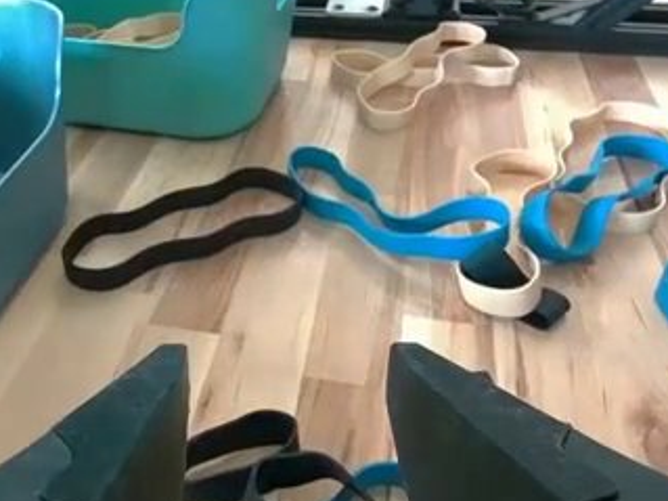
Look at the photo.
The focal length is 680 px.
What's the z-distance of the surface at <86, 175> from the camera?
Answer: about 43.7 centimetres
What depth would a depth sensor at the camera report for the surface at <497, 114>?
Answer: about 52.1 centimetres
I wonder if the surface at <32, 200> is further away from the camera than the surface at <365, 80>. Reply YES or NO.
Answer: NO
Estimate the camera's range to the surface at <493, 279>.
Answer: about 35.6 centimetres
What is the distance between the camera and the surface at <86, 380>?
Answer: about 30.5 centimetres
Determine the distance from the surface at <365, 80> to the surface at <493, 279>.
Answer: about 22.6 centimetres
